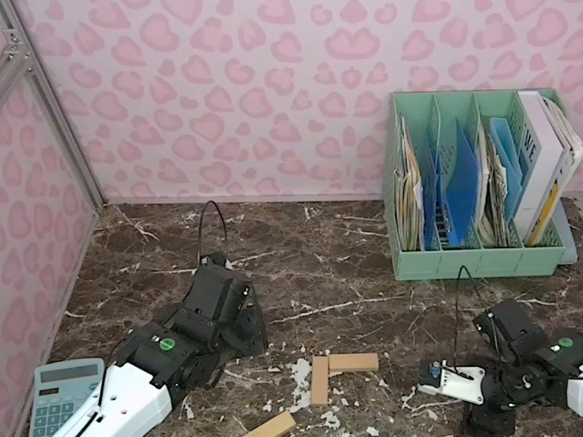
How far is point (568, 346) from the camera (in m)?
0.603
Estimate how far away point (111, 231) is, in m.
1.188
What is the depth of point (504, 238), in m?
1.058
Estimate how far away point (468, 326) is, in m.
1.018
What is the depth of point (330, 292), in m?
1.070
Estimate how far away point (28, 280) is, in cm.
100.4
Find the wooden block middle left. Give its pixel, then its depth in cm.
(262, 435), 87.9 cm
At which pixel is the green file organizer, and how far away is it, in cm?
(473, 186), 100.2 cm
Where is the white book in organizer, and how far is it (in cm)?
(535, 210), 106.0 cm
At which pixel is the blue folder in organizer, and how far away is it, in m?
(463, 222), 1.152 m
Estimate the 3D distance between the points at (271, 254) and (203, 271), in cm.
54.0
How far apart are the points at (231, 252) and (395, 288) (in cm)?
36.3
